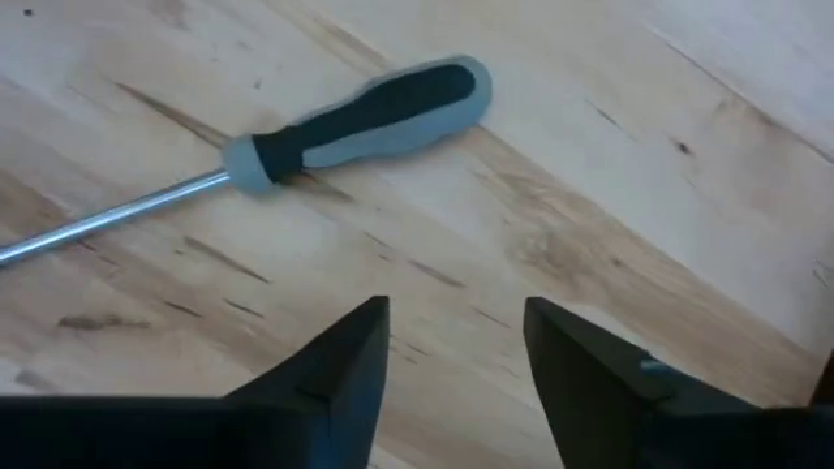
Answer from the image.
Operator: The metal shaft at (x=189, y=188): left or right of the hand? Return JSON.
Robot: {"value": "left"}
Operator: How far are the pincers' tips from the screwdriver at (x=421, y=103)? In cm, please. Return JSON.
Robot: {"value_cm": 7.7}
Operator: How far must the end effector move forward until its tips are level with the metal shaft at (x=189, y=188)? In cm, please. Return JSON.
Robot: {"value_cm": 5.5}
